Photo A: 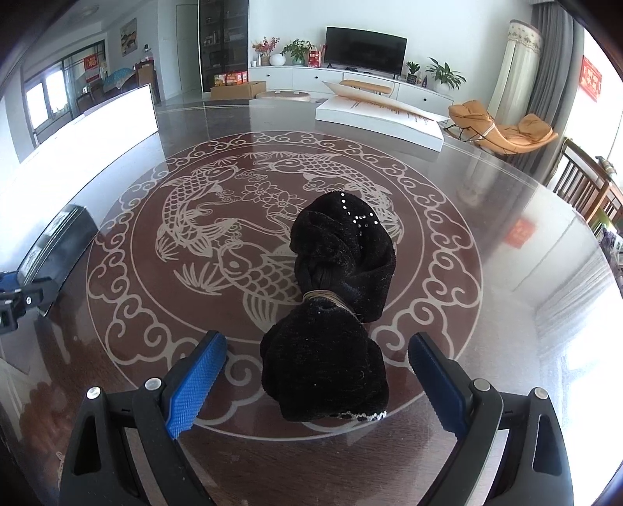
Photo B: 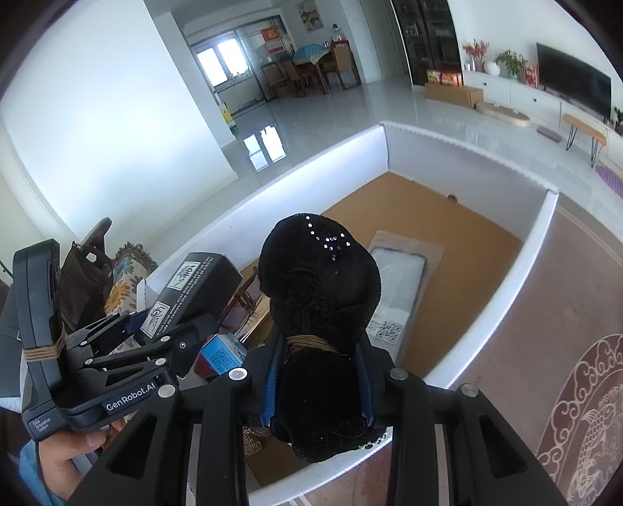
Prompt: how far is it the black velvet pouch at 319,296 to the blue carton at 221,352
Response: 111 mm.

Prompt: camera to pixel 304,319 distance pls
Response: 105 mm.

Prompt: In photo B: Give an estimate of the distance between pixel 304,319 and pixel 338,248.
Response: 36 mm.

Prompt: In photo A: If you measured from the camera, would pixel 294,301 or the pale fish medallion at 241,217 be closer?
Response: Pixel 294,301.

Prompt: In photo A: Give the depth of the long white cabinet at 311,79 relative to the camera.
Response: 2110 mm.

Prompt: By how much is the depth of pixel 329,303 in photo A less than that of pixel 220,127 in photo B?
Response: 2563 mm.

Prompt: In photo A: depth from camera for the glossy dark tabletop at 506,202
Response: 242 mm.

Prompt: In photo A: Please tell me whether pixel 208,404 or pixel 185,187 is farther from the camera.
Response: Pixel 185,187.

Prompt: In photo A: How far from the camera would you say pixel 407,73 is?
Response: 1855 mm.

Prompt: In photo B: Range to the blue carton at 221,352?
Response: 168 mm.

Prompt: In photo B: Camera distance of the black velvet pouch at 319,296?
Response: 106 mm.

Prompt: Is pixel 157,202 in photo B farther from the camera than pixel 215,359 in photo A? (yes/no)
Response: Yes.

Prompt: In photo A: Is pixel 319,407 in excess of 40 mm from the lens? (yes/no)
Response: Yes.

